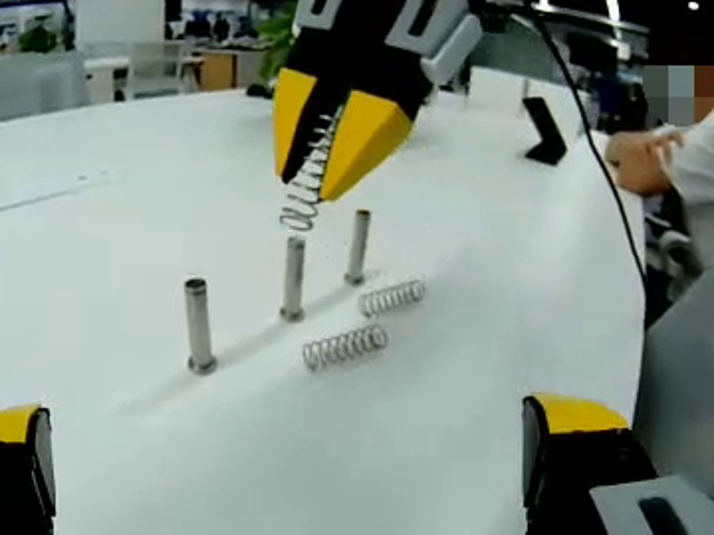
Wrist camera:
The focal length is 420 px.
How far away from the viewer does the point at (381, 312) sit?
30.7cm.
How far away from the viewer does the point at (411, 246) sit?
40.5cm.
How far away from the viewer does the point at (223, 432) sit?
19.5cm.
How far away from the viewer does the point at (371, 442) sit?
20.6cm.
How far away from the viewer does the point at (82, 0) sit?
357.2cm.
How far away from the viewer does the point at (480, 528) sit?
16.5cm.
